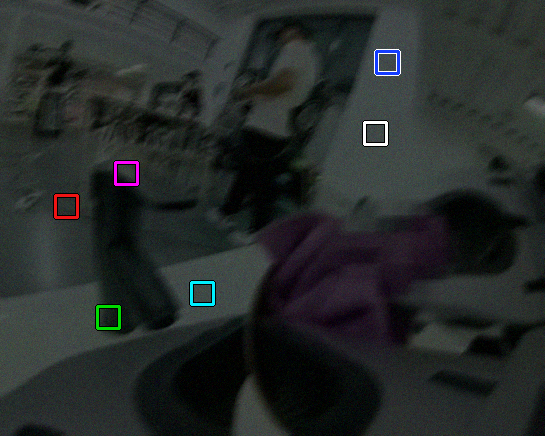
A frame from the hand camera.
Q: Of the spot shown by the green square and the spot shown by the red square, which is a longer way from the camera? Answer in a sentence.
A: Measured from the camera, the farther of the spot shown by the green square and the spot shown by the red square is the spot shown by the red square.
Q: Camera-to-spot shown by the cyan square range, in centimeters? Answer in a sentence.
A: Seen from the camera, the spot shown by the cyan square lies at a depth of 26.7 cm.
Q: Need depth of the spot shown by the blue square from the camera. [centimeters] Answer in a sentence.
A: From the viewpoint of this photo, the spot shown by the blue square is 267.5 cm away.
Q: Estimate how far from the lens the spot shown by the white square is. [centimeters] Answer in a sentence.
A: The spot shown by the white square is at a depth of 302.8 cm.
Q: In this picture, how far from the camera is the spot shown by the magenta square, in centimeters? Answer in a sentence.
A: The camera depth at the spot shown by the magenta square is 10.5 cm.
